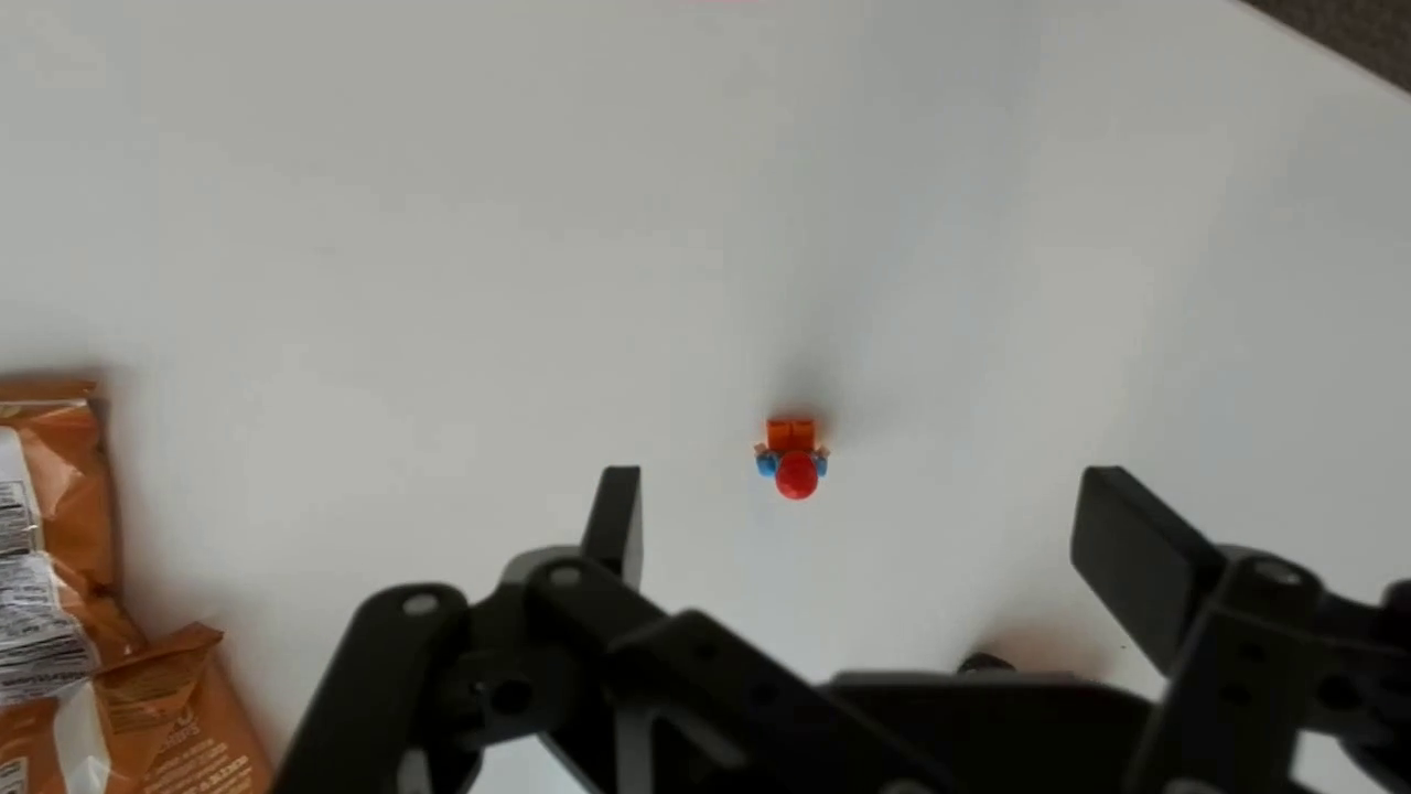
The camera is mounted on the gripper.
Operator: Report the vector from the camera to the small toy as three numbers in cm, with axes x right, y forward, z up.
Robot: 2.4, 23.4, -1.7
